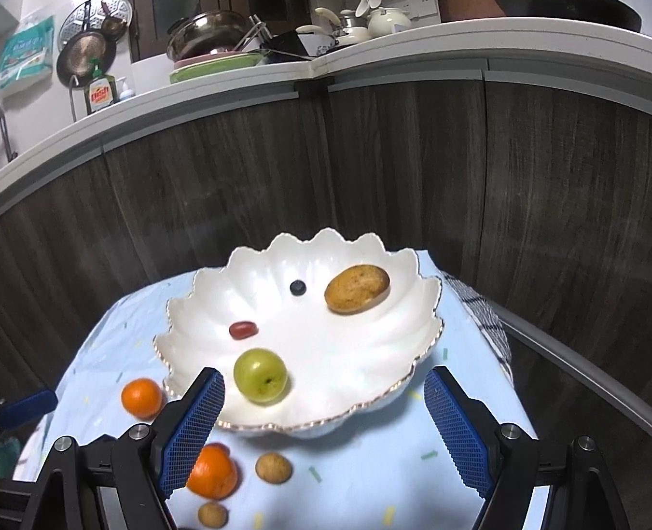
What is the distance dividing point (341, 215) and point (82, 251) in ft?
1.861

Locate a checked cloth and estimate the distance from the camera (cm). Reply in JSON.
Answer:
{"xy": [488, 323], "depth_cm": 30.2}

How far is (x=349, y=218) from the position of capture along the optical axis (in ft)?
2.167

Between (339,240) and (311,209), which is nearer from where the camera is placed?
(339,240)

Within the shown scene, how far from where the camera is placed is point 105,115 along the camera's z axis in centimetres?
35.0

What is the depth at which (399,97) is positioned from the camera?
15.61 inches

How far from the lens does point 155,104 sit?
15.49 inches

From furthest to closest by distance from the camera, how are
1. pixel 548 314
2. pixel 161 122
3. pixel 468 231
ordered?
pixel 161 122 → pixel 468 231 → pixel 548 314

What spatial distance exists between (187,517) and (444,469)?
208mm

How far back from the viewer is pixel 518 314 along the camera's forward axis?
0.356 m

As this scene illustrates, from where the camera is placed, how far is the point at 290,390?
0.258 m

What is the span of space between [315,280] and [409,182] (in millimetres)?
228

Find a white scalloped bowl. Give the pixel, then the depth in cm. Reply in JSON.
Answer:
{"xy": [204, 303], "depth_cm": 33.6}

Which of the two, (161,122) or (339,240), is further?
(161,122)

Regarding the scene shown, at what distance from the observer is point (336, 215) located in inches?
27.89

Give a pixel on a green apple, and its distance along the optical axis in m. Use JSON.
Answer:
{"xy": [260, 373], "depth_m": 0.233}

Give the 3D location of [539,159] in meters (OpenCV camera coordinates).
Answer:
(0.237, -0.124, 0.255)

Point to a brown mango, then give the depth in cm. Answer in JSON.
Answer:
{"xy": [357, 289], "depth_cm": 32.6}

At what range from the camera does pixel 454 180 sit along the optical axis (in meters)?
0.380

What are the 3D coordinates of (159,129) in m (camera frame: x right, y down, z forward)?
(-0.295, -0.248, 0.431)

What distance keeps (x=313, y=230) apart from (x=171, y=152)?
36.5cm
